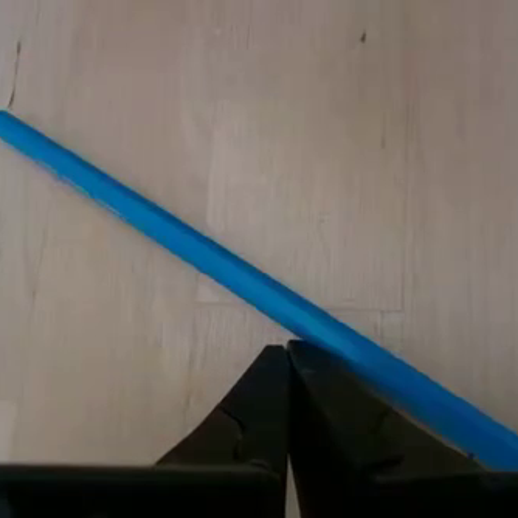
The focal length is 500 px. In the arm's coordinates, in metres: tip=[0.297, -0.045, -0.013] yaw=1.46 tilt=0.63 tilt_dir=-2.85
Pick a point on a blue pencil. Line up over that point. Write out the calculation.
Blue pencil: pixel (185, 247)
Where the gripper would land: (282, 371)
Gap right in the picture ≈ -0.020 m
Gap up in the picture ≈ 0.028 m
Picture right, in the arm's axes = (cos(yaw), sin(yaw)) = (cos(1.46), sin(1.46)) = (0.111, 0.994)
Picture up, in the arm's axes = (-sin(yaw), cos(yaw)) = (-0.994, 0.111)
Move = gap right · picture right + gap up · picture up = -0.020 · (0.111, 0.994) + 0.028 · (-0.994, 0.111) = (-0.030, -0.017) m
Goal = tip + move = (0.297, -0.045) + (-0.030, -0.017) = (0.267, -0.062) m
Length of the move = √((-0.030)² + (-0.017)²) = 0.034 m
Lined up before the move (within 0.02 m)? 0.034 ≥ 0.02, so no
